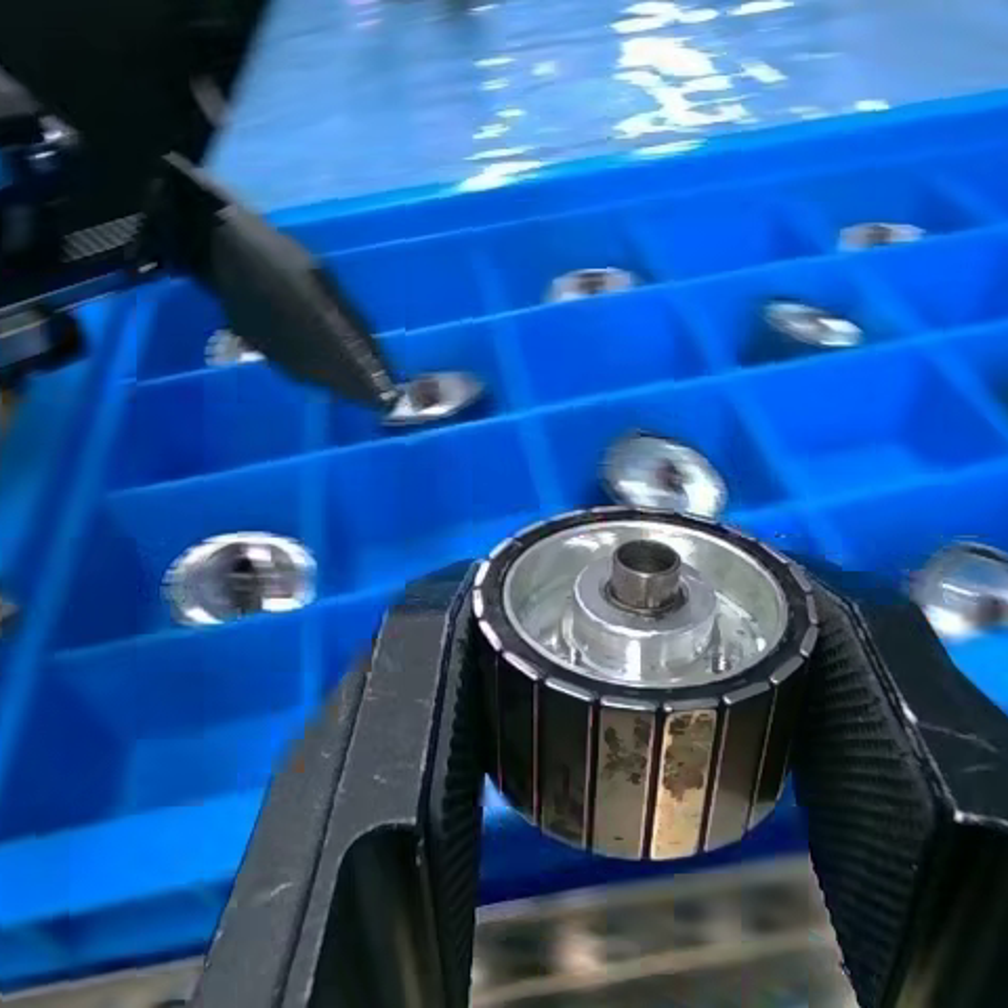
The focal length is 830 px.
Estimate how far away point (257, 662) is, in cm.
18.1
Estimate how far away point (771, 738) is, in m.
0.077
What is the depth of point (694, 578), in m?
0.085
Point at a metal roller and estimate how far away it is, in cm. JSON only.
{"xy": [649, 639], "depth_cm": 7.6}
